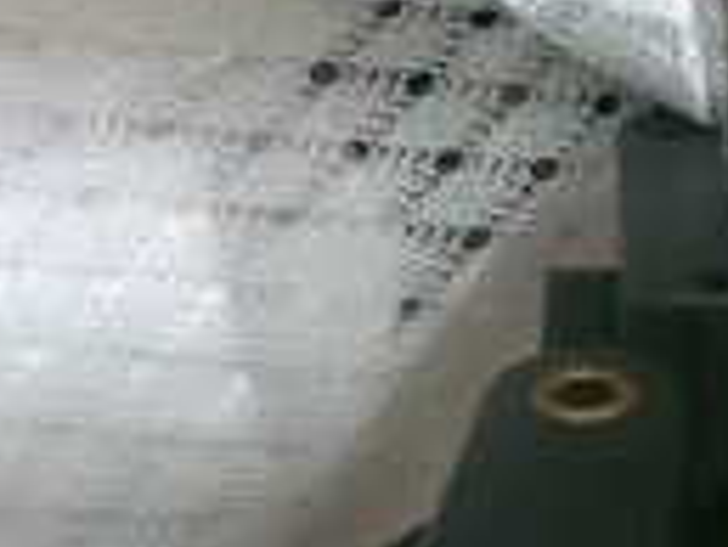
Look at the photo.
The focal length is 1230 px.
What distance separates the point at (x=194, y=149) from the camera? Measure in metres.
0.15 metres

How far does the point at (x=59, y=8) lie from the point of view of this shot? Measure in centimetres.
16 centimetres

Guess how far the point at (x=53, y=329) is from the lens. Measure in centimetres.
16 centimetres

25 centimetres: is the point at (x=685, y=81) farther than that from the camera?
no

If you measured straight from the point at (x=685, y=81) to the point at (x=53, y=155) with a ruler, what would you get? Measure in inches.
3 inches

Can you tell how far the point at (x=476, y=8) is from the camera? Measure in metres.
0.14 metres

